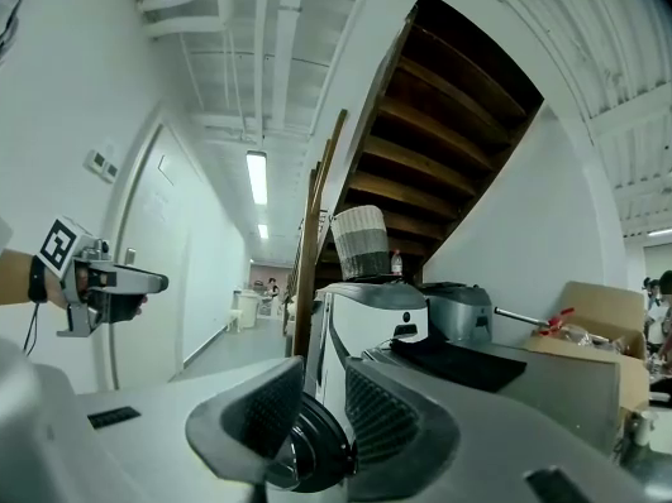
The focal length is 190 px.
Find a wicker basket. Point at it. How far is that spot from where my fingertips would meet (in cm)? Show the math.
Where the fingertips would meet: pixel (312, 352), depth ~ 10.7 cm
Wicker basket: pixel (363, 242), depth ~ 111.8 cm
Ahead = object depth - fingertip depth = 111.8 - 10.7 = 101.1 cm
Right of the fingertips ~ 24.0 cm
Down from the fingertips ~ -17.8 cm
Total distance = sqrt(ahead**2 + right**2 + down**2) = sqrt(101.1**2 + 24.0**2 + (-17.8)**2) = 105.4 cm
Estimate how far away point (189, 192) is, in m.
1.57
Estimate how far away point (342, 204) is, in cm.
143.2
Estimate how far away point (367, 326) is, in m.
0.86
